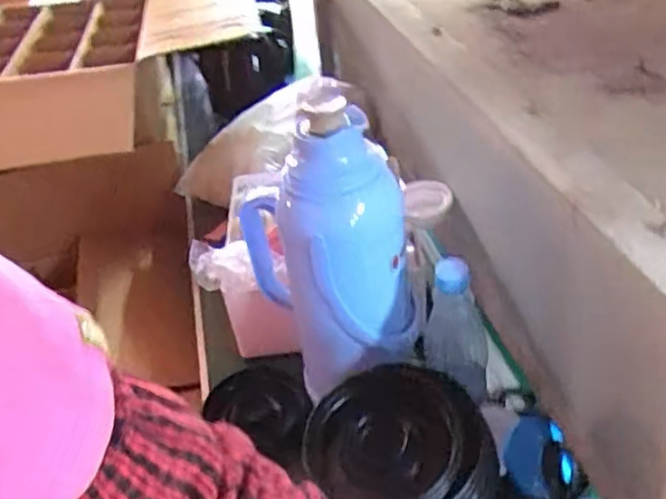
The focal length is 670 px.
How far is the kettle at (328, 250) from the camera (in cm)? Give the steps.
Edge pixels: (298, 117), (410, 358)
Real size ≈ 27.4 cm
Size in pixels = √((410 − 298)² + (358 − 117)²) = 266 px
Distance = focal length × real size ÷ size in pixels = 670 × 27.4 ÷ 266 = 69.0 cm
